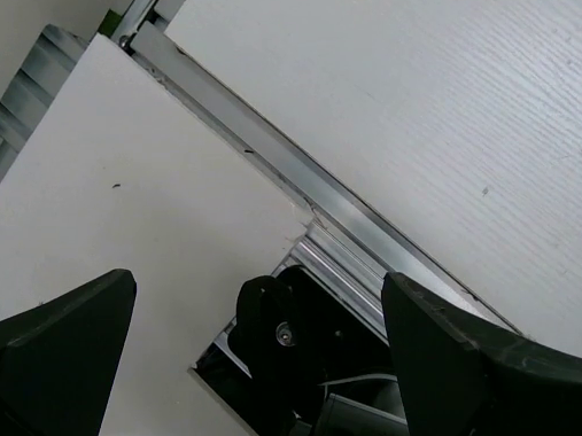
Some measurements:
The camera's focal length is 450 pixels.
Question: Which of these two is further from the camera: the point at (410, 367), the point at (178, 178)?
(a) the point at (410, 367)
(b) the point at (178, 178)
Answer: (b)

Question: The point at (201, 51): more than 70 centimetres from the lens or not?
(a) Yes
(b) No
Answer: (b)

Question: Of the point at (418, 384) and the point at (551, 341), which one is farther from the camera?
(a) the point at (551, 341)
(b) the point at (418, 384)
Answer: (a)

Question: What's the camera's distance to the point at (406, 309)?
(a) 12.2 centimetres
(b) 6.5 centimetres
(c) 42.9 centimetres
(d) 22.8 centimetres
Answer: (a)

Question: How far back from the lens is the point at (532, 54)?
(a) 24.0 centimetres
(b) 11.8 centimetres
Answer: (a)

Question: How far are the point at (418, 384) and the point at (532, 54) from each other?
(a) 20.3 centimetres
(b) 71.0 centimetres
(c) 37.9 centimetres
Answer: (a)

